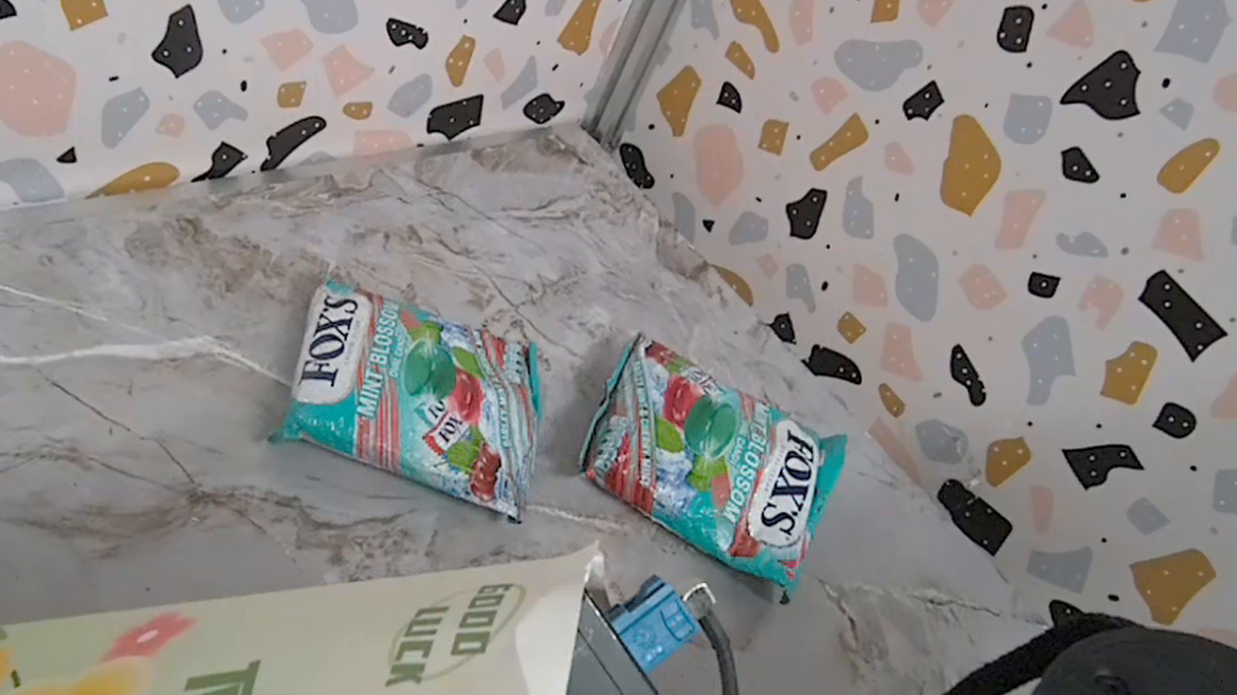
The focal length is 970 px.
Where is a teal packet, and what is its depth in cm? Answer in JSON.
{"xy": [423, 394], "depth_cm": 53.5}
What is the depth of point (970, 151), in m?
0.68
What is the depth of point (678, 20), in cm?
81.9
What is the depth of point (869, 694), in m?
0.56
